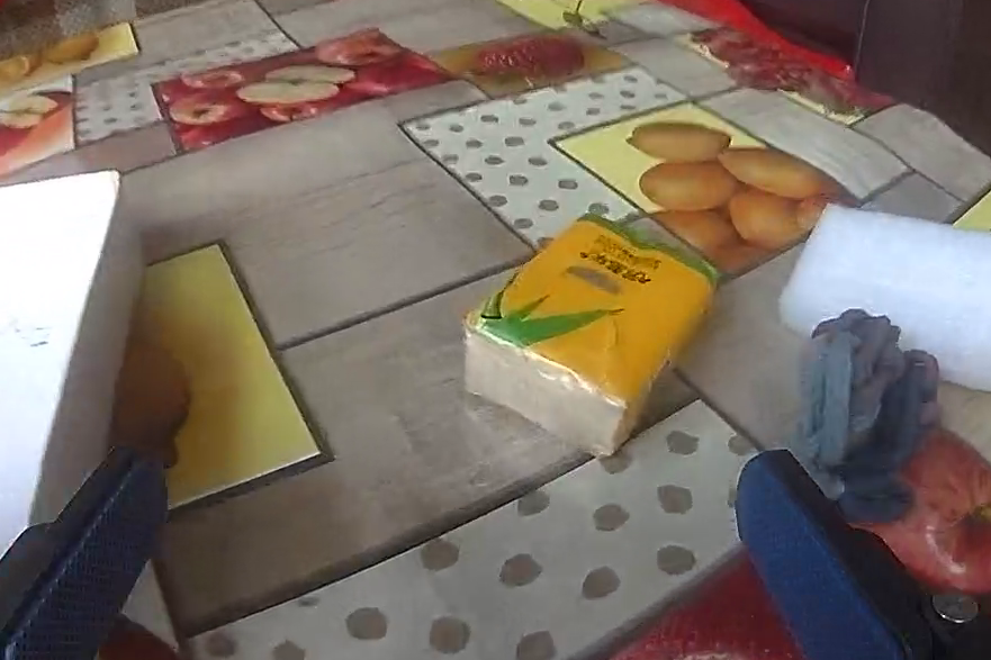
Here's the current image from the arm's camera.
Can I get the width of the yellow tissue pack, in mm? No need to be exact.
Answer:
Roughly 49mm.
What depth would a depth sensor at the camera report for the white foam block at (962, 291), in mm? No need to be exact.
Answer:
Roughly 172mm.
